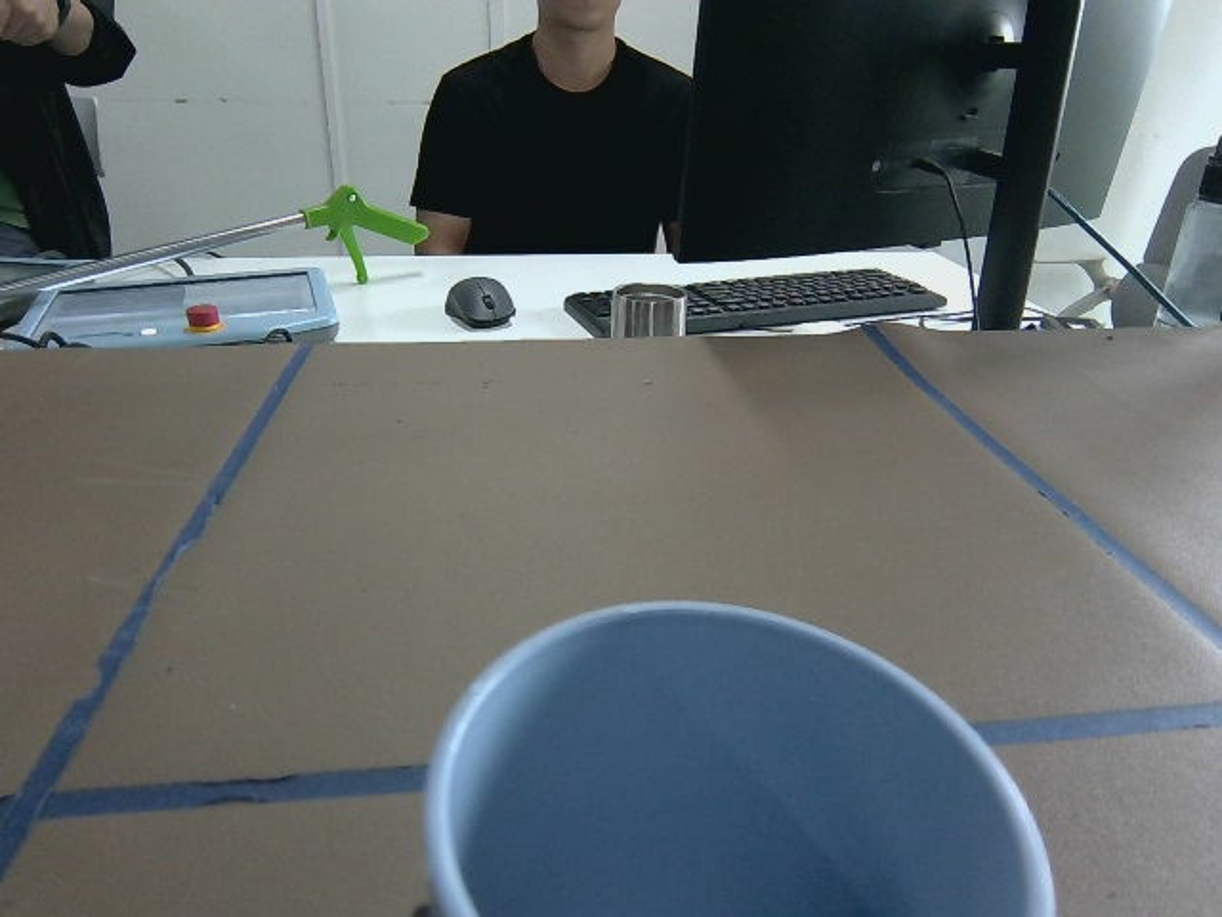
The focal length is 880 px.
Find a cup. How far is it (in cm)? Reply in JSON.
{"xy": [646, 310], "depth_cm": 66.0}
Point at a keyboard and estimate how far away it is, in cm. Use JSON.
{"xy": [867, 291], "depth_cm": 105.6}
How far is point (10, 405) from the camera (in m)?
0.505
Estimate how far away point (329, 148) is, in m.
2.296
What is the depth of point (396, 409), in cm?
50.9
